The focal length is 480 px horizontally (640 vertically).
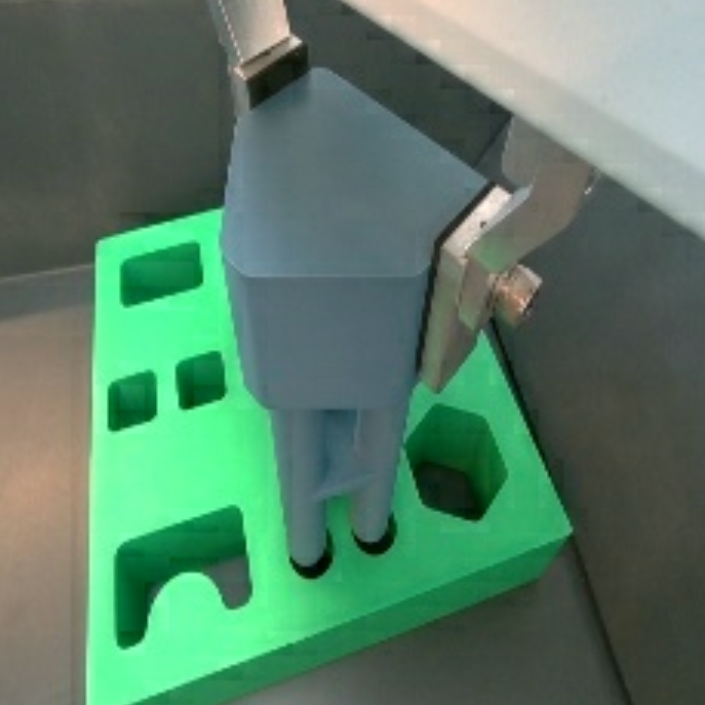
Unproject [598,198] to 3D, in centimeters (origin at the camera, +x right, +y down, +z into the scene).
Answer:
(16.0, -7.5, 31.9)

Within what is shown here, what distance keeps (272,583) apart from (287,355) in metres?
0.13

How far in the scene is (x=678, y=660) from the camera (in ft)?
0.76

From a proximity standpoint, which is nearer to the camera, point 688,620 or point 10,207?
point 688,620

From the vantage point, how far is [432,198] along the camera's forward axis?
0.405 feet

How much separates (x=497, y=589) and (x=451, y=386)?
3.40 inches

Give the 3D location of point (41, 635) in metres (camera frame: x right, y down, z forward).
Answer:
(-0.171, 0.117, 0.253)

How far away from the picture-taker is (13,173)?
0.34 meters

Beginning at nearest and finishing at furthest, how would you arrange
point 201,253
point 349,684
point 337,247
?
point 337,247, point 349,684, point 201,253

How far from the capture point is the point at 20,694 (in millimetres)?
240

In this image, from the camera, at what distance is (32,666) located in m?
0.25

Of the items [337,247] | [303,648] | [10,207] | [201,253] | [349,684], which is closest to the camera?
[337,247]

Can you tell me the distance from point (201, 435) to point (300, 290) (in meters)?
0.17

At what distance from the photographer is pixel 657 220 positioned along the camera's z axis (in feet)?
0.95

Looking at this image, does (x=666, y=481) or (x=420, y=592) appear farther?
(x=666, y=481)

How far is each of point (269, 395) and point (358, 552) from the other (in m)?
0.12

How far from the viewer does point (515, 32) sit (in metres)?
0.07

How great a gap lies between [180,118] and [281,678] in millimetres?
294

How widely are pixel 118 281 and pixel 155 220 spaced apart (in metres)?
0.09

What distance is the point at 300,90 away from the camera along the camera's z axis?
0.482 ft

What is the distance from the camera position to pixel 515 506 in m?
0.24

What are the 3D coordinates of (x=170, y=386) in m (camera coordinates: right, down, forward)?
(-0.104, 0.015, 0.271)
